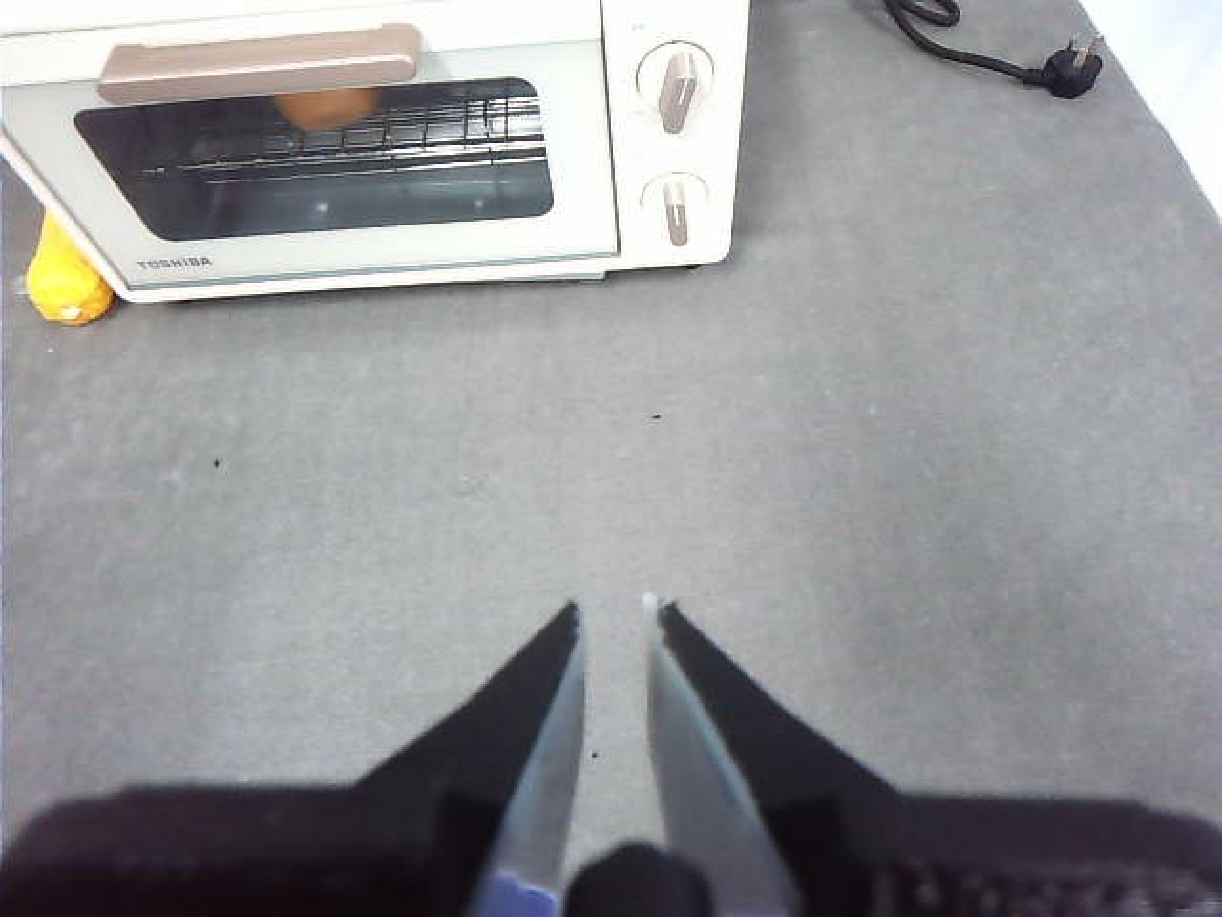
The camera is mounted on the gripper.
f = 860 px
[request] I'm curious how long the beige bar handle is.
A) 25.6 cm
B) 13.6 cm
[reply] B) 13.6 cm
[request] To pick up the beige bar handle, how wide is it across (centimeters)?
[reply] 2.3 cm.
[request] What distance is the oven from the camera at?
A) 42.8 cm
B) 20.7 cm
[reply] A) 42.8 cm
